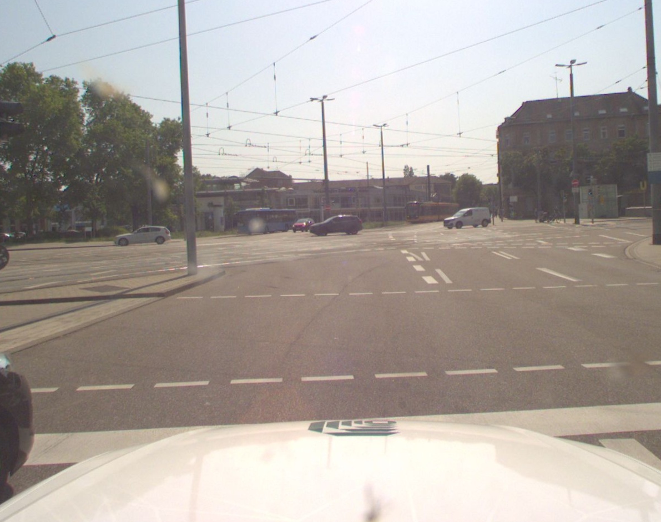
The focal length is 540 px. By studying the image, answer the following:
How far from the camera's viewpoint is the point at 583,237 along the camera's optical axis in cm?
2849

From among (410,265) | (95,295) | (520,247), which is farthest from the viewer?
(520,247)

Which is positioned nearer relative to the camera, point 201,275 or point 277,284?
point 277,284

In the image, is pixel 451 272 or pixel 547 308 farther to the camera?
pixel 451 272

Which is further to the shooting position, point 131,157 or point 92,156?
point 92,156

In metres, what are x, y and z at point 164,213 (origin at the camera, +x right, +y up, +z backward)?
(-24.51, 7.05, -79.42)

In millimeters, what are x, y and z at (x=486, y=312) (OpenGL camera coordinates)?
(2475, -792, -8582)

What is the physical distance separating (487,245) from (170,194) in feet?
189

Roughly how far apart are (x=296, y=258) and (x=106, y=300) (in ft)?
32.3

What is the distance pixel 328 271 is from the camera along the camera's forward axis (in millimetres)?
15747

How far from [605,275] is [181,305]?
10066 mm

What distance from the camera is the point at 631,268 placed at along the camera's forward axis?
48.0 feet

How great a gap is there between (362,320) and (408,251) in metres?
14.3

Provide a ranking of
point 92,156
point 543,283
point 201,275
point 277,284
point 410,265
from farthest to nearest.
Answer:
1. point 92,156
2. point 410,265
3. point 201,275
4. point 277,284
5. point 543,283

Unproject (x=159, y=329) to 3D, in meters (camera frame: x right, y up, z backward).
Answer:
(-2.50, -0.97, -8.04)

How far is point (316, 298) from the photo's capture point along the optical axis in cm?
1056

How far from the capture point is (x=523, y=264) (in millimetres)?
16453

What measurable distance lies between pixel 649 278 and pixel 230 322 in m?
9.89

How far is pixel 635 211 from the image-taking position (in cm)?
6692

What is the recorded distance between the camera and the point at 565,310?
8.53 metres

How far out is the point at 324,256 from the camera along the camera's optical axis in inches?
809

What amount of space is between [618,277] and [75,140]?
61702mm

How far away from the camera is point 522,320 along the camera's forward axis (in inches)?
307
